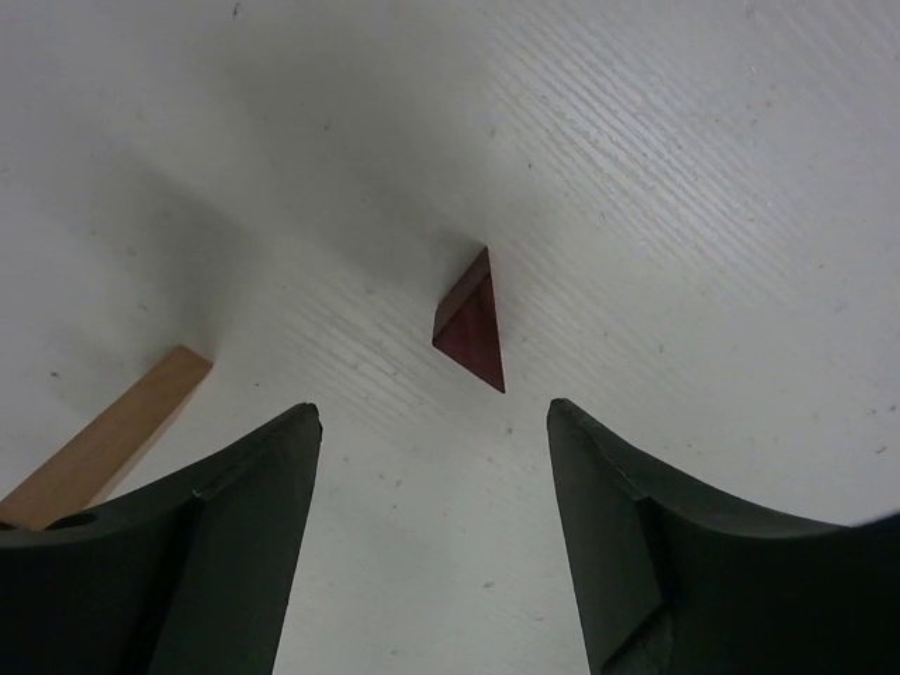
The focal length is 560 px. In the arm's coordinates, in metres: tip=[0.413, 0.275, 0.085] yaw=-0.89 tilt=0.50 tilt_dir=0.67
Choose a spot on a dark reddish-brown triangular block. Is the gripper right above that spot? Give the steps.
Dark reddish-brown triangular block: pixel (471, 324)
Where the gripper would land: (437, 339)
Offset right in the image ≈ 0.011 m
Offset up in the image ≈ 0.015 m
Image right, in the arm's axes = (cos(yaw), sin(yaw)) = (cos(-0.89), sin(-0.89)) = (0.629, -0.777)
Image up, in the arm's axes = (-sin(yaw), cos(yaw)) = (0.777, 0.629)
Move = offset right * image right + offset up * image up = 0.011 * (0.629, -0.777) + 0.015 * (0.777, 0.629) = (0.019, 0.001) m
New position = tip + move = (0.413, 0.275) + (0.019, 0.001) = (0.432, 0.276) m
Distance to move = sqrt(0.019^2 + 0.001^2) = 0.019 m
Lined up (within 0.02 m)? 0.019 < 0.02, so yes
